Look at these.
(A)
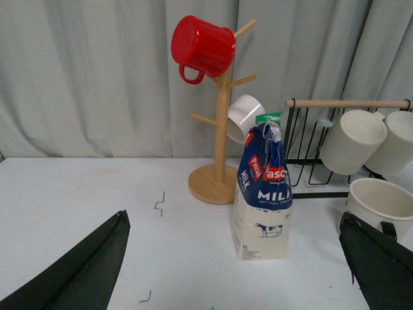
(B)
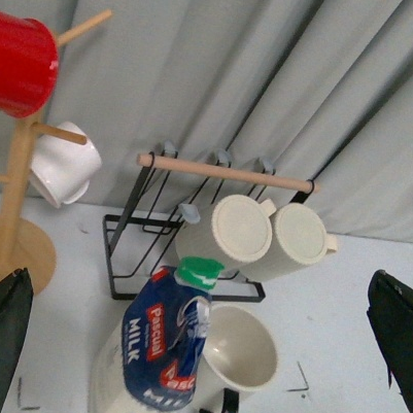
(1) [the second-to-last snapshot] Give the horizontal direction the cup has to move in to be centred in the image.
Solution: Left
